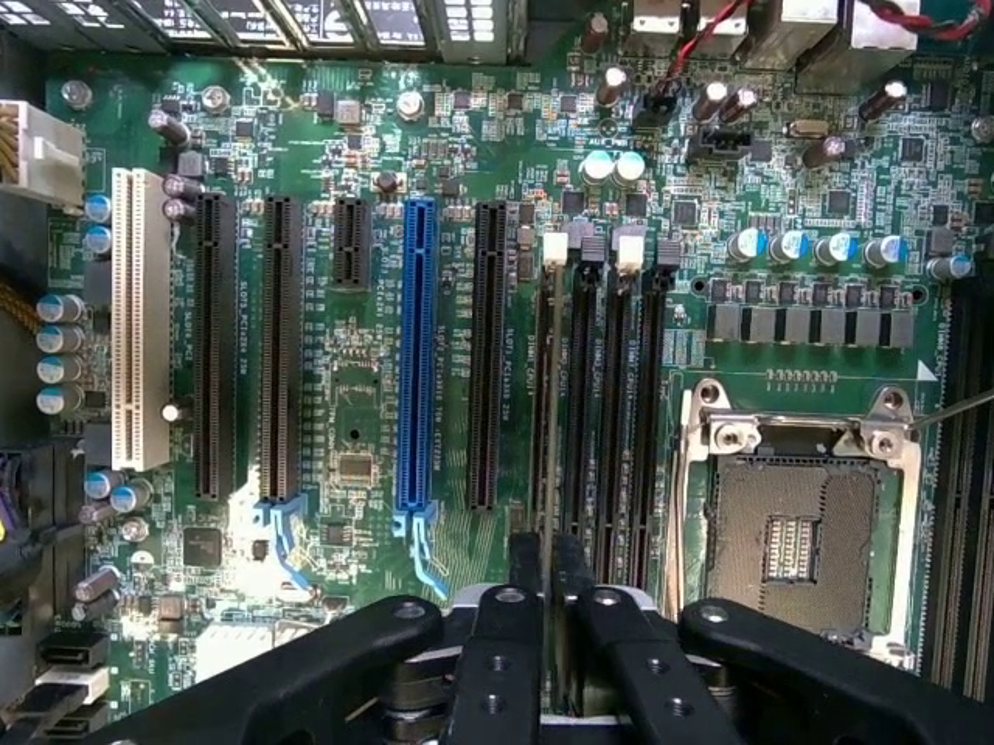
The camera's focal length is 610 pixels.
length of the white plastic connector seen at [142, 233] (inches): 3.3
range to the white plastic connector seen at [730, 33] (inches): 6.4
